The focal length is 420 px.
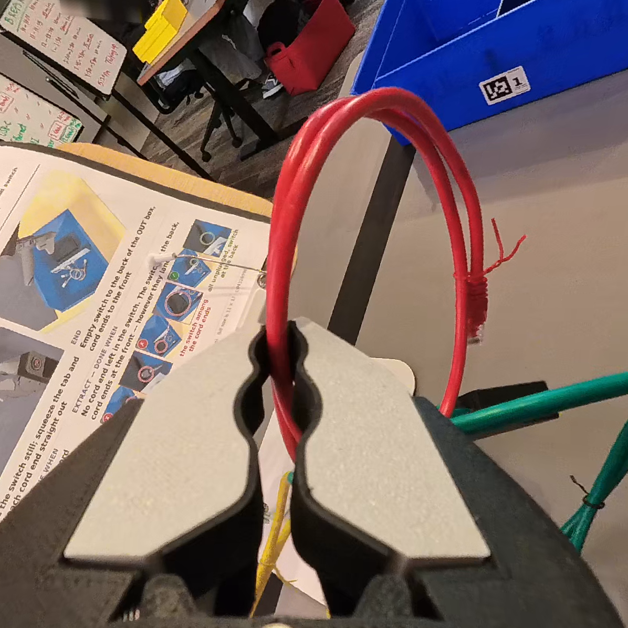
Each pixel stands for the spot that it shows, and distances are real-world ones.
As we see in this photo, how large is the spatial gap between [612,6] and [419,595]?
0.479 meters

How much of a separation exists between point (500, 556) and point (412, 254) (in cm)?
43.5

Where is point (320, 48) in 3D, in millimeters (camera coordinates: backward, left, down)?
(-2540, -15, -1440)

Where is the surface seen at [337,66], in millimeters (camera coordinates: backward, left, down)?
(-2589, -114, -1368)

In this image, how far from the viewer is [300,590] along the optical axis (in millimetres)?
354

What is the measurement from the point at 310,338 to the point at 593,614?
7.8 centimetres

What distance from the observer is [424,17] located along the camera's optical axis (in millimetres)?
628

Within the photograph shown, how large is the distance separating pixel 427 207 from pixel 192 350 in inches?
12.83

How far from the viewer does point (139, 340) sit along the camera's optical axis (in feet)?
0.972

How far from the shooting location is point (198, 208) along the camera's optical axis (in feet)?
1.118

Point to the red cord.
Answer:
(376, 106)

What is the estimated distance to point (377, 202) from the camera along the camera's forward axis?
0.560m

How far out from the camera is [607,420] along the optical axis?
293mm

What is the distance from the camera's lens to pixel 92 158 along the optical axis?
0.350m

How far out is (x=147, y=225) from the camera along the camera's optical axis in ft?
1.087
